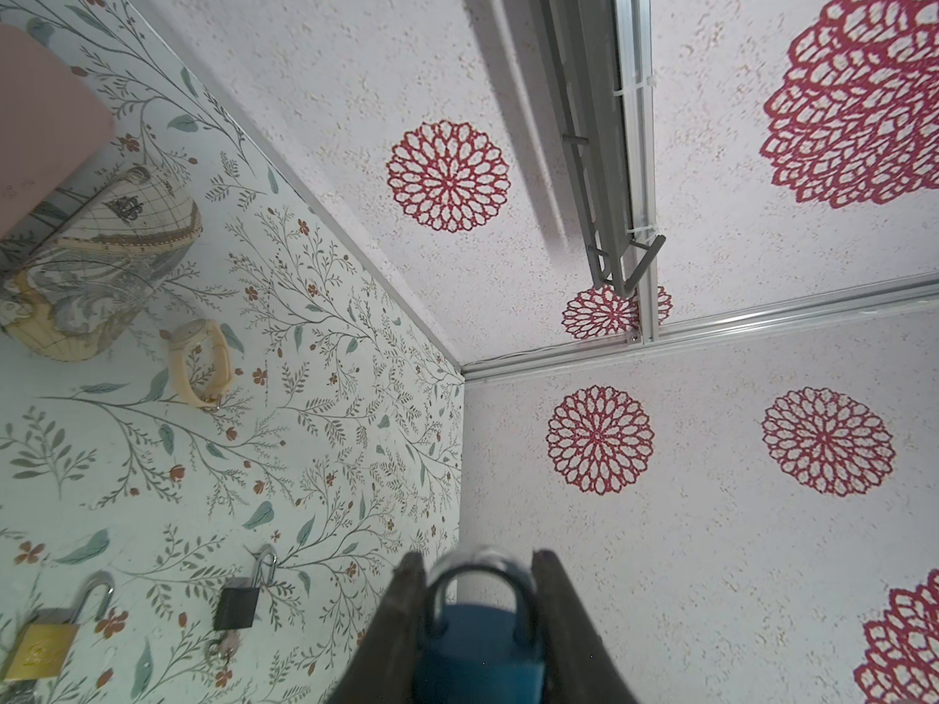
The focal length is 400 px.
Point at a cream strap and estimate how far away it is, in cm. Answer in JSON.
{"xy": [202, 329], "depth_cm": 33.3}
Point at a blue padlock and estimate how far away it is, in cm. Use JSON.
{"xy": [482, 646], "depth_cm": 6.5}
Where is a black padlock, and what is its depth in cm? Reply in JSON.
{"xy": [237, 598], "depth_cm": 33.8}
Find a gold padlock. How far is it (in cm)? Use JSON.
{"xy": [44, 646], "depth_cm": 22.9}
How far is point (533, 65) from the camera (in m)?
0.436
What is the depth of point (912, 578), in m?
0.540
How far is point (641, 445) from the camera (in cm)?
75.8
